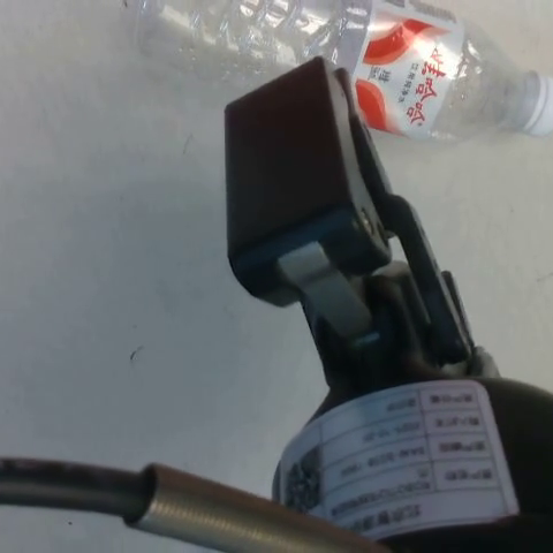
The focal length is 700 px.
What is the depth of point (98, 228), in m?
0.456
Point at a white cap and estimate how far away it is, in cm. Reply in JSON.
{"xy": [551, 106], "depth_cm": 37.4}
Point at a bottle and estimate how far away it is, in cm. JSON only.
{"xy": [433, 80], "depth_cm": 34.7}
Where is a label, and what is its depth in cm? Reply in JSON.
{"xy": [404, 72], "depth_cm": 34.5}
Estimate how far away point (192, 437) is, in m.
0.575
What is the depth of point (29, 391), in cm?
53.8
